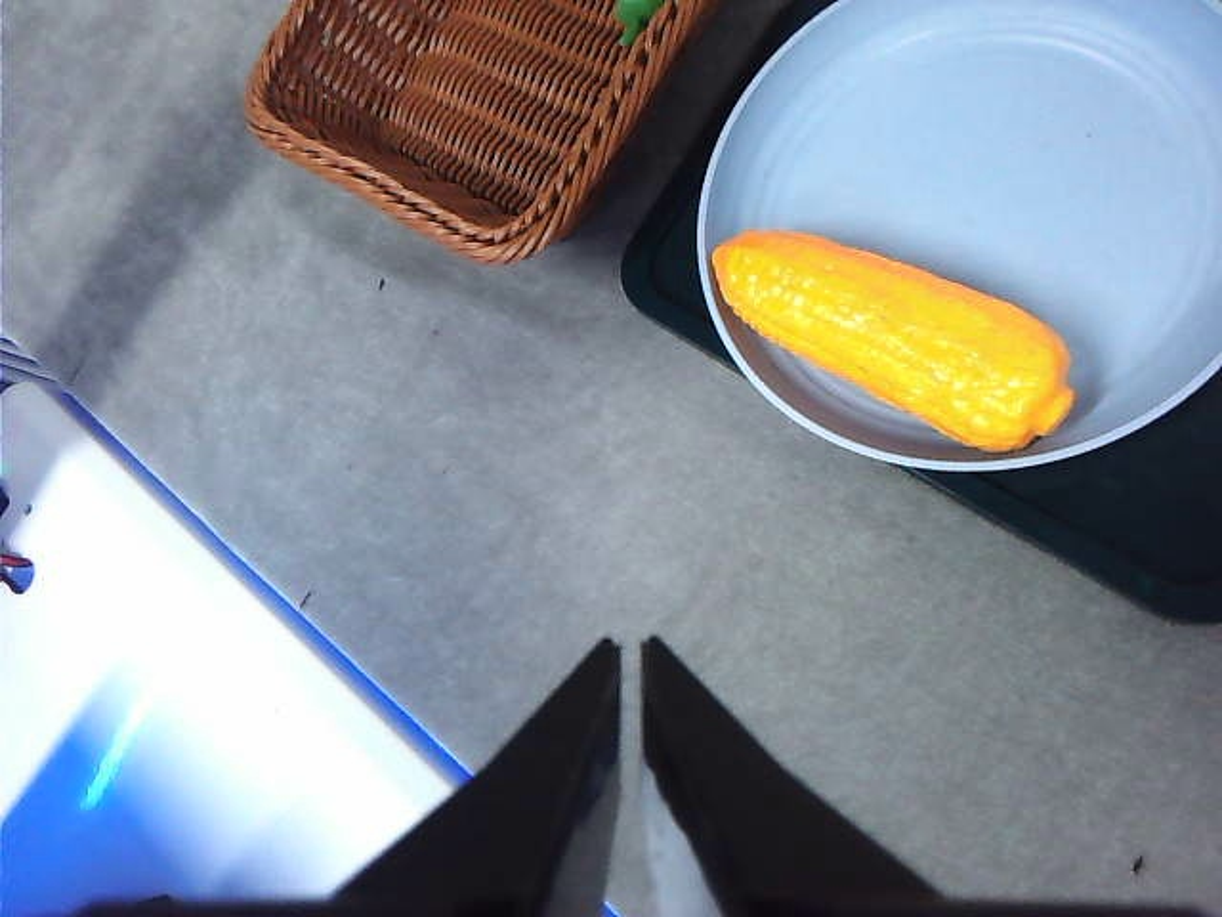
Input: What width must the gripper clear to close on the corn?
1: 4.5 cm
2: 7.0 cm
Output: 1
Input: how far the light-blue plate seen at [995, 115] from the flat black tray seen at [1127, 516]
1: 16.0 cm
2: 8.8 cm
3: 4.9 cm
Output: 1
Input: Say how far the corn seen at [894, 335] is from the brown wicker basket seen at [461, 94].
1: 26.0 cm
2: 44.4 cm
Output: 1
